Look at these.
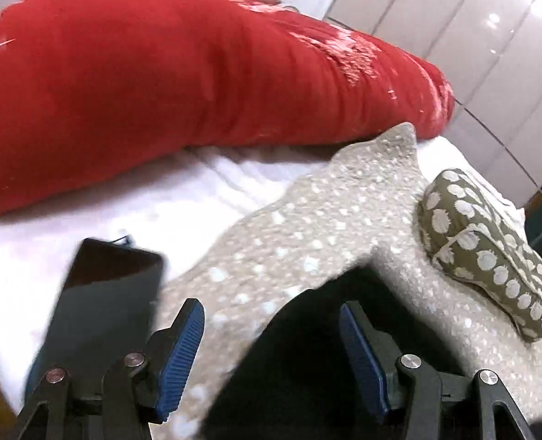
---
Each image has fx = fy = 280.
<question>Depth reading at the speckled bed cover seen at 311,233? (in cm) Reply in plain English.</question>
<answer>Its depth is about 30.5 cm.</answer>
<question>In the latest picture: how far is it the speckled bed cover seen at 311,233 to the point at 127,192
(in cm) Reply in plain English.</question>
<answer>I'd say 19.7 cm.</answer>
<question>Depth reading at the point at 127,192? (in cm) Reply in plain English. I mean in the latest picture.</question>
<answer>The point at 127,192 sits about 25.4 cm away.</answer>
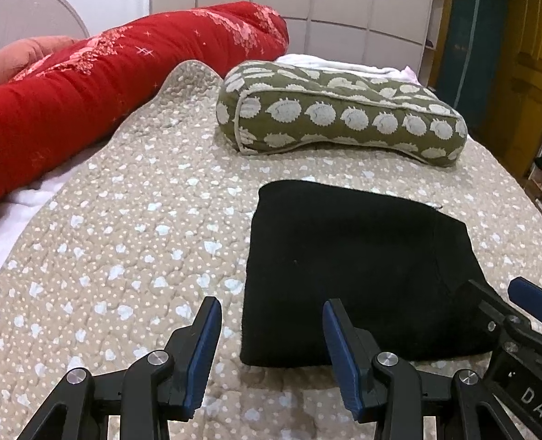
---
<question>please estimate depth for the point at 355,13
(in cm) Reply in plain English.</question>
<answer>I'd say 152.7 cm.</answer>
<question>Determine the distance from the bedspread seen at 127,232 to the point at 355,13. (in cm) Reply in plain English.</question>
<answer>Around 206.7 cm.</answer>
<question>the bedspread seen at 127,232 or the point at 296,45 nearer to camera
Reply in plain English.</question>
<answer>Going with the bedspread seen at 127,232.</answer>
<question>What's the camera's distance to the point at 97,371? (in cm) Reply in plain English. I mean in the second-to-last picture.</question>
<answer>It's roughly 13.2 cm from the lens.</answer>
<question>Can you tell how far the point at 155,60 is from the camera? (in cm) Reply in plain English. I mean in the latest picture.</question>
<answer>Estimated at 44.2 cm.</answer>
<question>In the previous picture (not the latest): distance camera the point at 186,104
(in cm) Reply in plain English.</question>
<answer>21.6 cm from the camera.</answer>
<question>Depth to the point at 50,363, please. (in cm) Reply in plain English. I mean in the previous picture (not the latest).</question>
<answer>Looks like 12.0 cm.</answer>
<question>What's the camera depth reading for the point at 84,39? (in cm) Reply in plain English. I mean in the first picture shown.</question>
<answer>The depth is 13.1 cm.</answer>
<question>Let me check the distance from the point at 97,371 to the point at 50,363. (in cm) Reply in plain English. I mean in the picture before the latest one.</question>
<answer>Close to 3.4 cm.</answer>
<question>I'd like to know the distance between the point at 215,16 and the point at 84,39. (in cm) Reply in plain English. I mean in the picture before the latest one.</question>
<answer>Straight line: 11.5 cm.</answer>
